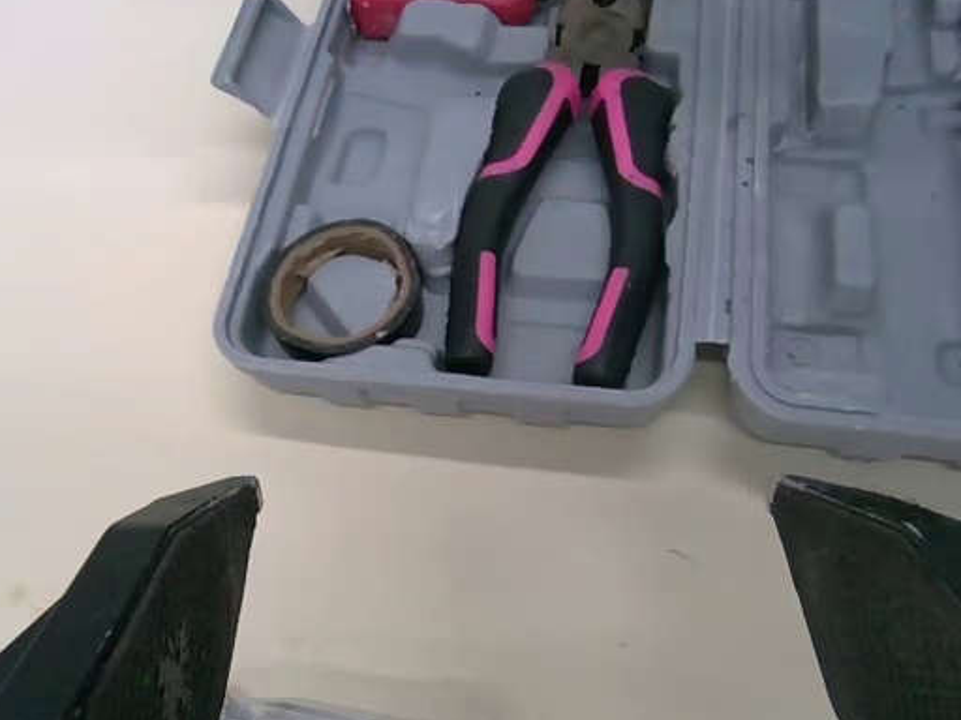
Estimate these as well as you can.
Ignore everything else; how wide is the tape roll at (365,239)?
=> 42 mm
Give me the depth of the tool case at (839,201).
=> 190 mm
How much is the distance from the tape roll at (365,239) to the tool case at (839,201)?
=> 125 mm
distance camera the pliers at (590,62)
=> 217 mm
